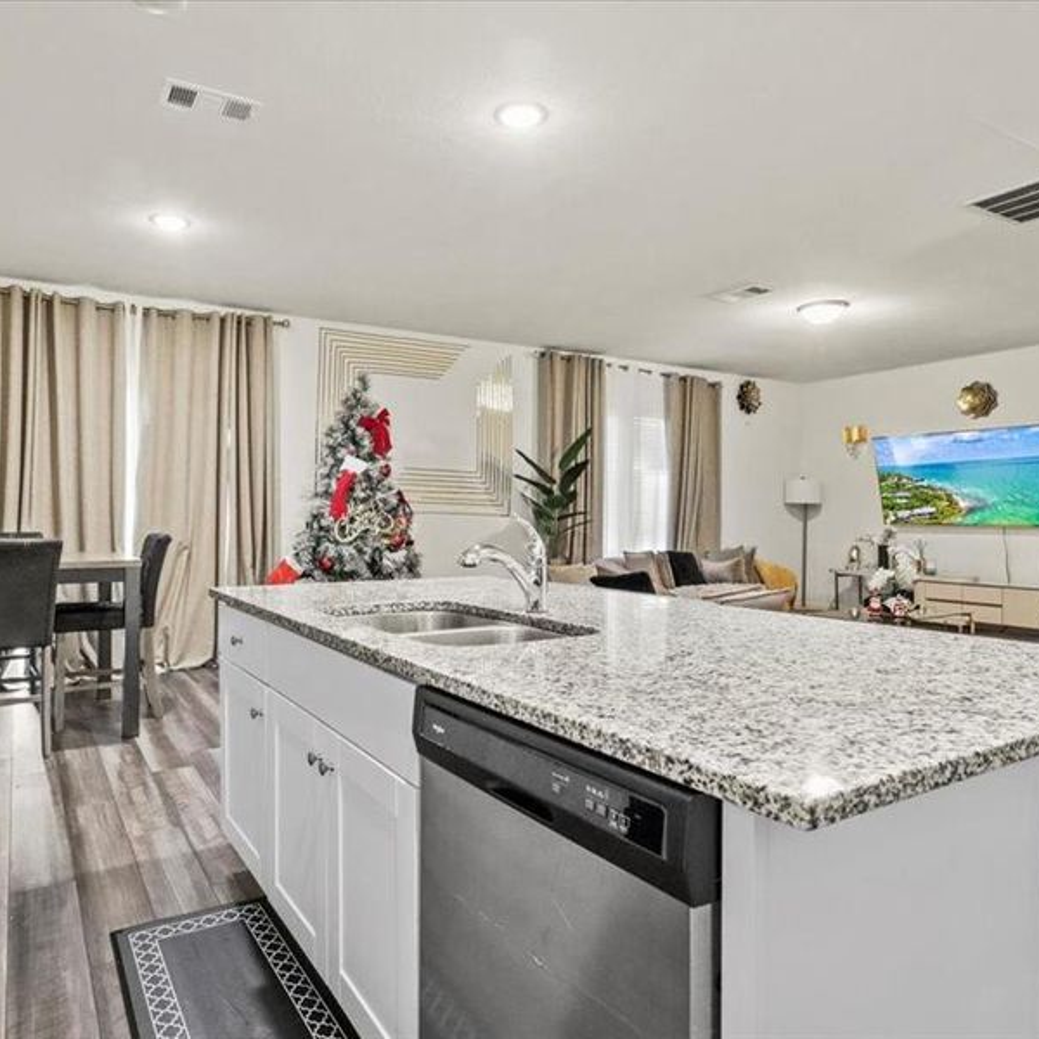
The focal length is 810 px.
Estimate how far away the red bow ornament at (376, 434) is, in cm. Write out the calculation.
Edges: (382, 407), (382, 458)
Real span: about 32.0 cm
Span in the image = 458 - 407 = 51 px
Depth = focal length * real span / span in the image = 810 * 32.0 / 51 = 508.2 cm
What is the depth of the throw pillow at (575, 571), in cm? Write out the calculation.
Edges: (548, 571), (597, 574)
Real span: about 34.7 cm
Span in the image = sqrt((597 - 548)^2 + (574 - 571)^2) = 49 px
Depth = focal length * real span / span in the image = 810 * 34.7 / 49 = 573.6 cm
